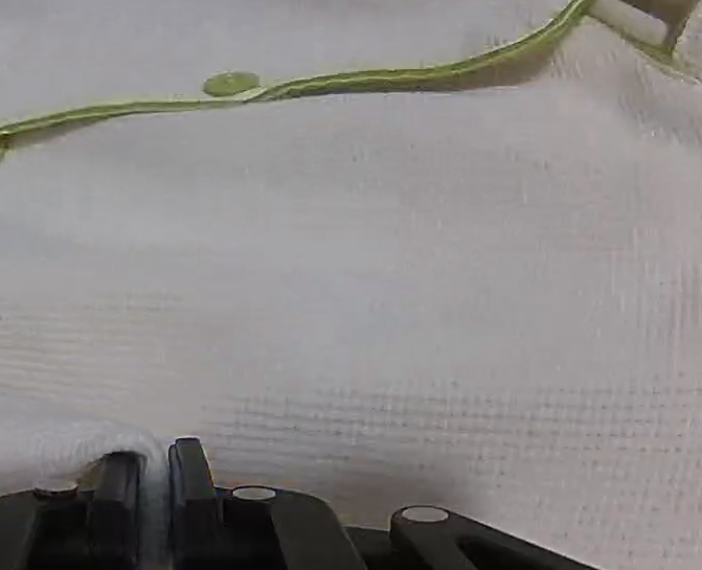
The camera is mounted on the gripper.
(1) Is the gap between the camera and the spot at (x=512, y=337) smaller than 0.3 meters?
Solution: yes
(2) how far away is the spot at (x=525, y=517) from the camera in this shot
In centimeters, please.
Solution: I'd say 13.7 centimeters.
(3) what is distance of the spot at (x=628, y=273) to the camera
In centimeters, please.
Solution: The depth is 15.0 centimeters.
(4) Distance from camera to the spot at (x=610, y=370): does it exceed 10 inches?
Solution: no
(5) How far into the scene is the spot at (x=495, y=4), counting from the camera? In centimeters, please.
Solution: Roughly 18.6 centimeters.
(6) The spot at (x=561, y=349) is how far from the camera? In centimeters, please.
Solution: I'd estimate 14.8 centimeters.
